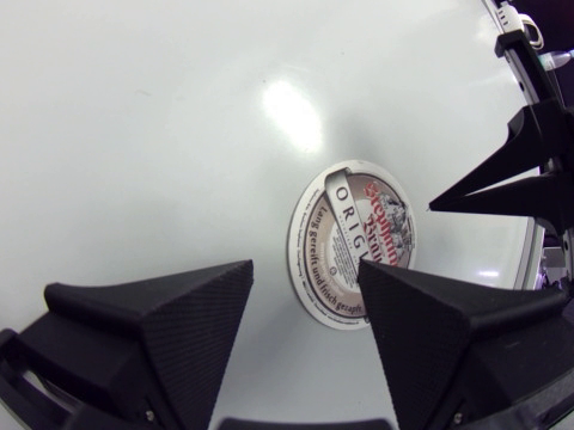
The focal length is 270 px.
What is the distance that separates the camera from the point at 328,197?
0.472 ft

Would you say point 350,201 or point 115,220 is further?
point 350,201

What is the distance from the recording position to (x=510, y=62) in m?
0.100

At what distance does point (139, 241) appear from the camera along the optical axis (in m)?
0.100

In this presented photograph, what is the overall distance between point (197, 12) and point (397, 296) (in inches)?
6.48

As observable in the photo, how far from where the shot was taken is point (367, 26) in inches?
6.72

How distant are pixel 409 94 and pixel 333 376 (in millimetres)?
211

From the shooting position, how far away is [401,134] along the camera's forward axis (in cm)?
17.6

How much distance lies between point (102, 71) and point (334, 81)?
0.131 m

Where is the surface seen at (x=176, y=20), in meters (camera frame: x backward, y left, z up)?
(-0.106, 0.060, 0.099)

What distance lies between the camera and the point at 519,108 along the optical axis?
1.390 ft

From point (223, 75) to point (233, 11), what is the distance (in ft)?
0.154

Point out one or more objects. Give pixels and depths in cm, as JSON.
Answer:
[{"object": "coaster", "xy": [354, 244], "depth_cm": 15.0}]

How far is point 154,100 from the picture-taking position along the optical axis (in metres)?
0.103

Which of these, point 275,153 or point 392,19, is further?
point 392,19

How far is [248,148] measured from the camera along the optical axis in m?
0.124

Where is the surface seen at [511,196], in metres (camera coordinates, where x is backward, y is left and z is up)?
(-0.104, -0.114, 0.007)

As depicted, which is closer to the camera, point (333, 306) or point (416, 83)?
point (333, 306)
